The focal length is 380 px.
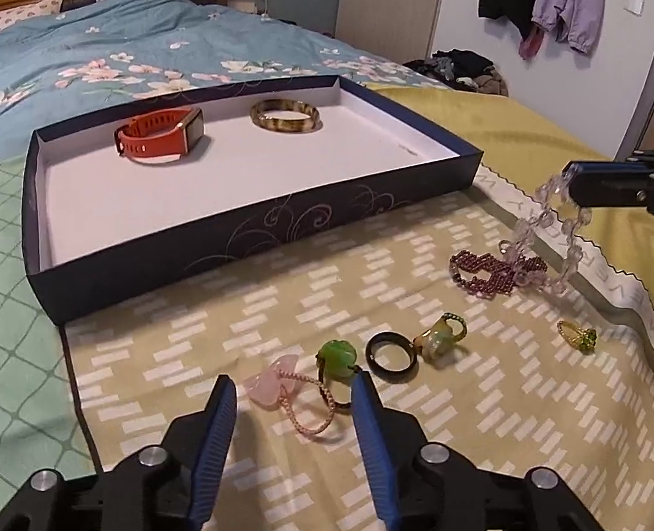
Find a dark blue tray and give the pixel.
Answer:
[228, 237]

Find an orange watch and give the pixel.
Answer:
[158,131]

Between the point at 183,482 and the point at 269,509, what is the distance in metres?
0.050

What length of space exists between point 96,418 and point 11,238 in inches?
5.55

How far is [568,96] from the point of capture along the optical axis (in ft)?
4.282

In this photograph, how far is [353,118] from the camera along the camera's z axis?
1.140ft

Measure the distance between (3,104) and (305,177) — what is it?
2.206 feet

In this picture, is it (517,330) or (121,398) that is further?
(517,330)

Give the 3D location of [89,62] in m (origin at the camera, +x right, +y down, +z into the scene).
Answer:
(-0.511, -0.465, 0.624)

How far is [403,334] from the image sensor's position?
0.166 metres

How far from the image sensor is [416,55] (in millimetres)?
1951

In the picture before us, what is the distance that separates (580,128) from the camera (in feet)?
4.296

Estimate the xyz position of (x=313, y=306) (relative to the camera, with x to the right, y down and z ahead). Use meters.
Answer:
(-0.006, 0.018, 0.170)

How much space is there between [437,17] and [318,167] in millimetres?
2069

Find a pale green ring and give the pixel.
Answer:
(441, 341)

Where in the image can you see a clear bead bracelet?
(544,237)

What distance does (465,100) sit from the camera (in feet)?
1.595

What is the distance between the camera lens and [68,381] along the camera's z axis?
0.118m

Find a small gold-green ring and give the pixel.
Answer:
(578, 336)

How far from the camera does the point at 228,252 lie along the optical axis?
175 millimetres

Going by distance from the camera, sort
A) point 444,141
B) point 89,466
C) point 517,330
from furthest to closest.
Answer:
point 444,141 → point 517,330 → point 89,466

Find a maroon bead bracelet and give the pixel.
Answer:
[488,270]
